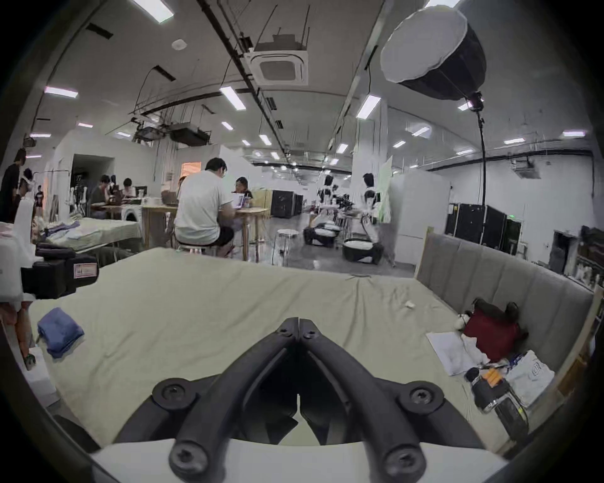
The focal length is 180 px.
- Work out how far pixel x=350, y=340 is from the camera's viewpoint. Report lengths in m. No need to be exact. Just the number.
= 0.51
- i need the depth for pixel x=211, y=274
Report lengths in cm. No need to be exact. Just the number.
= 87
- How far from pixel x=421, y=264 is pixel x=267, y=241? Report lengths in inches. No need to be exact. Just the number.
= 129
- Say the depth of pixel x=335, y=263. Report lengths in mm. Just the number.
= 2823
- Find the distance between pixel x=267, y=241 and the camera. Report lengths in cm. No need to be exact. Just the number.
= 391
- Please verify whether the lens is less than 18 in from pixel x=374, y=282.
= No.
